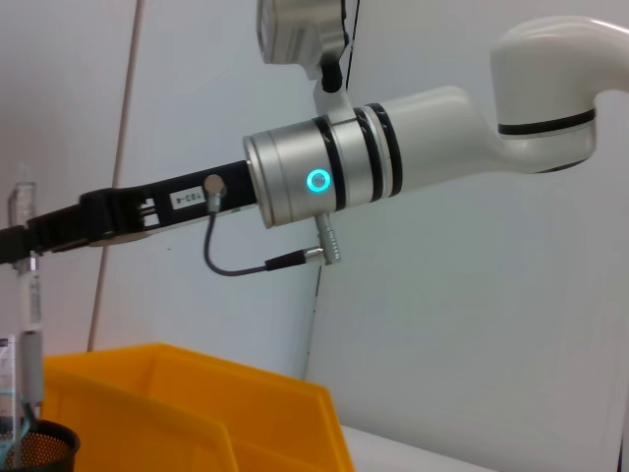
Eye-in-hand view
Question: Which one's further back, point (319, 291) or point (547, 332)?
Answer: Point (319, 291).

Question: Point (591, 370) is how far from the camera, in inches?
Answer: Approximately 27.6 inches.

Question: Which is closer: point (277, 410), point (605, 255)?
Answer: Point (277, 410).

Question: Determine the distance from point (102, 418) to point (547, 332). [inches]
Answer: Approximately 20.8 inches.

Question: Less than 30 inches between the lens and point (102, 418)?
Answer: Yes.

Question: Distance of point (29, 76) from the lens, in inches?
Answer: Approximately 16.6 inches.

